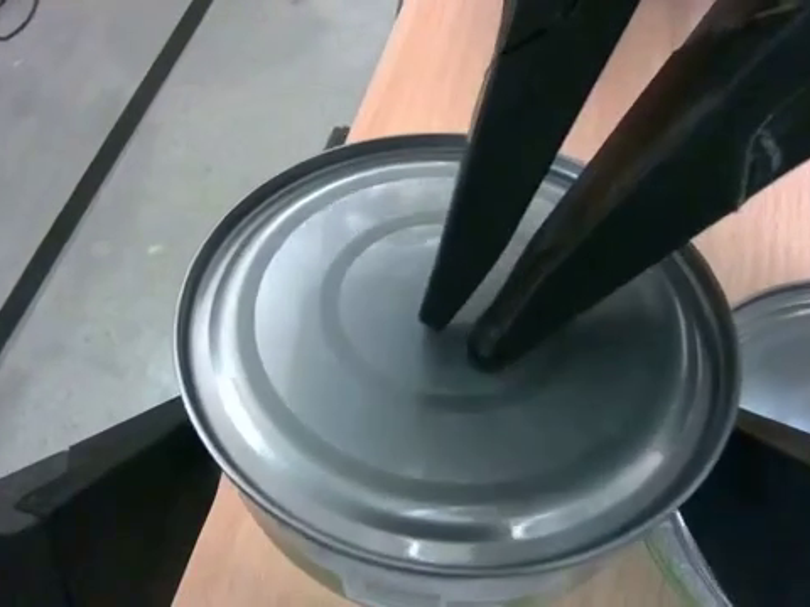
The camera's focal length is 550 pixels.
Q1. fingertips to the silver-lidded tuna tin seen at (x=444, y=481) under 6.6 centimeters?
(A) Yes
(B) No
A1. A

